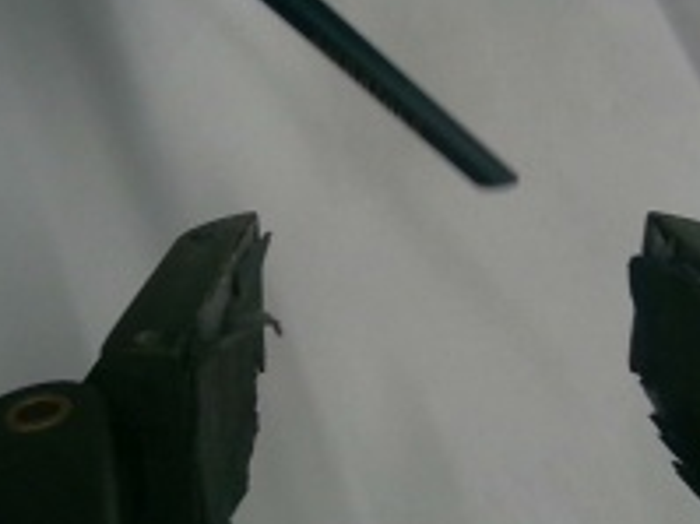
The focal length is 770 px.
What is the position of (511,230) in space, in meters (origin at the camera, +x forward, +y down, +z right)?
(0.204, -0.009, 0.044)

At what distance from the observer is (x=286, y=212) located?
189mm

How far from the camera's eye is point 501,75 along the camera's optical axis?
219mm

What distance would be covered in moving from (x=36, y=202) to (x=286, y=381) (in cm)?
6.9

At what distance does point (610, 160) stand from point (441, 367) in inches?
3.32

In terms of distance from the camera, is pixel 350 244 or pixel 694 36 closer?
pixel 350 244

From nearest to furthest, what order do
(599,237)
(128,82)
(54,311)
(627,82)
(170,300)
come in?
(170,300) → (54,311) → (128,82) → (599,237) → (627,82)

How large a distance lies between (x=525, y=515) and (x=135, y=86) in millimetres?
140

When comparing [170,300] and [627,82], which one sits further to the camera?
[627,82]

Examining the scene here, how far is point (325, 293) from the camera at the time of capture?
0.608 feet

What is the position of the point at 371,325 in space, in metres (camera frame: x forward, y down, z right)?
(0.186, 0.015, 0.005)

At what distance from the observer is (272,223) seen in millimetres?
187

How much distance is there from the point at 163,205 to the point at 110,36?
0.05 metres

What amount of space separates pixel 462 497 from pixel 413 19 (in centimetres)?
13.1

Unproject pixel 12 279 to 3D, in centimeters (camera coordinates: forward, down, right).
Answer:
(16.8, 0.4, -7.3)

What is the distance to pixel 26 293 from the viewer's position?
0.17 meters

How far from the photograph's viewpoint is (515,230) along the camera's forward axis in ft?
0.67

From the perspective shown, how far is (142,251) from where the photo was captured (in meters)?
0.18

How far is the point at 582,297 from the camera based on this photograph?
20.4 centimetres

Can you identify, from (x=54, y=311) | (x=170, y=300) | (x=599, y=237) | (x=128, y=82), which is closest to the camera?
(x=170, y=300)

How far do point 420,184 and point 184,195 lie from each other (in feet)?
0.20

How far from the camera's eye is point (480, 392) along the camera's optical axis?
18.8cm

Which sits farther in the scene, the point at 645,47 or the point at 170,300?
the point at 645,47
